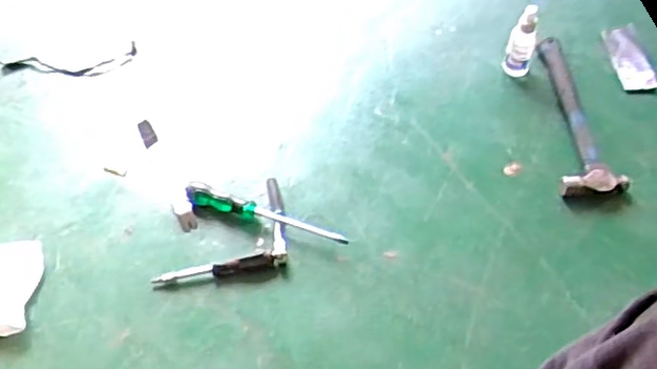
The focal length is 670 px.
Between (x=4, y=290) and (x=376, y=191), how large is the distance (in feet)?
1.830

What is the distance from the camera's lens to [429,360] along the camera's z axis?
0.876 m

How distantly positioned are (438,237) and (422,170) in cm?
11.8

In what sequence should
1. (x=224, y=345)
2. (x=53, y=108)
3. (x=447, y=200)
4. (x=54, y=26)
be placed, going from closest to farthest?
(x=224, y=345) < (x=447, y=200) < (x=53, y=108) < (x=54, y=26)

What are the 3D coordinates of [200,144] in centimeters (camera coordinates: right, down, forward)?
(-20.8, -6.5, 108.1)

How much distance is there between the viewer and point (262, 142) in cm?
108.9

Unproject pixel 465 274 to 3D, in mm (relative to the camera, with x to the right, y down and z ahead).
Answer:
(193, 127, 951)

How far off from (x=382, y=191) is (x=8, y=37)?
0.751 meters

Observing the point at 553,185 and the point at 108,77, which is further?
the point at 108,77

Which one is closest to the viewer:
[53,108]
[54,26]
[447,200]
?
[447,200]

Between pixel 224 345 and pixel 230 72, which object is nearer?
pixel 224 345

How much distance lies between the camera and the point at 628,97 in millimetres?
1149

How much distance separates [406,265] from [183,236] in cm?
33.3

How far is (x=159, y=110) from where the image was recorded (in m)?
1.126

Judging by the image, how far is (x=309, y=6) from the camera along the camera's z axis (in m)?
1.324

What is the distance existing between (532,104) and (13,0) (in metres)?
0.999

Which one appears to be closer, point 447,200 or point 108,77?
point 447,200

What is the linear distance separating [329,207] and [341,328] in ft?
0.660

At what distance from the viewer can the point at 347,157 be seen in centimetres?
107.5

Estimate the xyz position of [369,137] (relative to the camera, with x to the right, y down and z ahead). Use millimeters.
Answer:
(68, -77, 1092)

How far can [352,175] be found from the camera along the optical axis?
1.059 metres

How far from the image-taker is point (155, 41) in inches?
48.86

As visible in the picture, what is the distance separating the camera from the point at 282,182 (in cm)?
103.5
